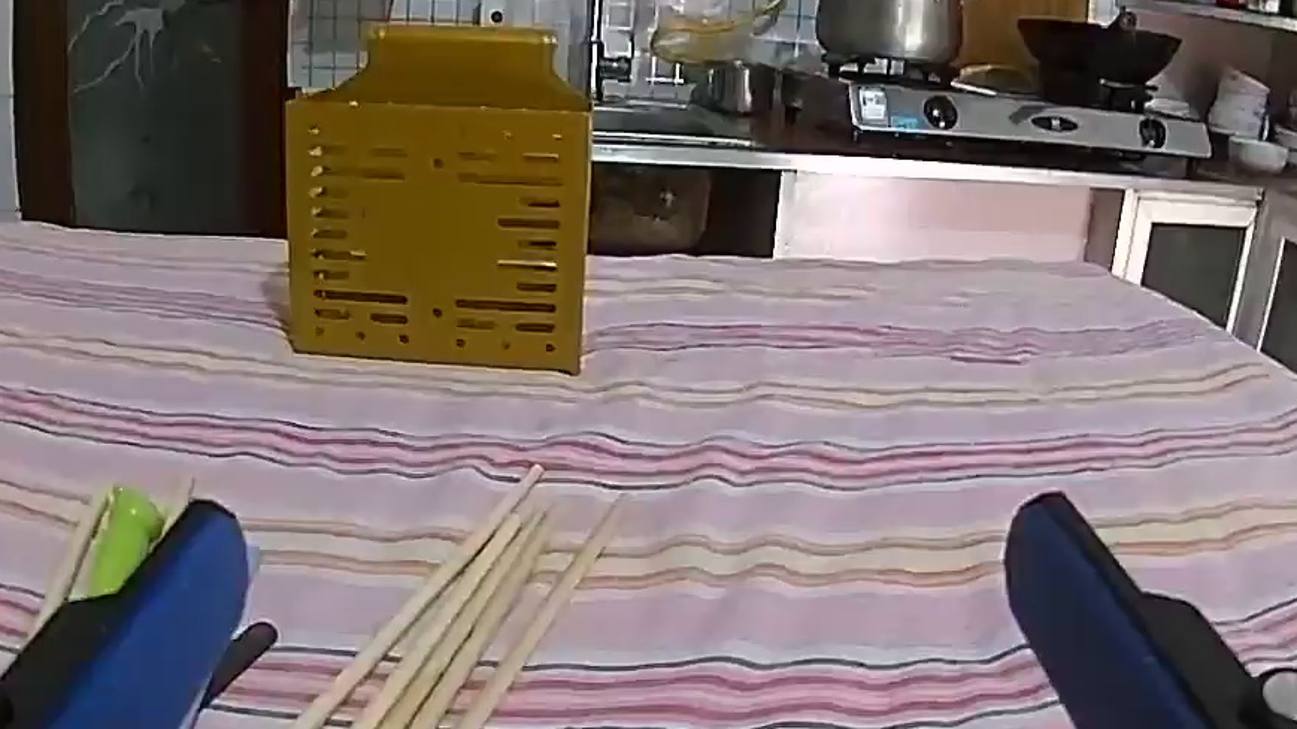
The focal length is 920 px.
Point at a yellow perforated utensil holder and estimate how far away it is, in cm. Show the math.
Pixel: (439, 177)
Edge pixels: (288, 190), (588, 202)
Size in the image = sqrt((588 - 288)^2 + (202 - 190)^2) = 300 px
Real size ≈ 15.1 cm
Distance from the camera = focal length * real size / size in the image = 920 * 15.1 / 300 = 46.3 cm
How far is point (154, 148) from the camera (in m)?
1.710
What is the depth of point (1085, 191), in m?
1.357
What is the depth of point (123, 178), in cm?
171.7
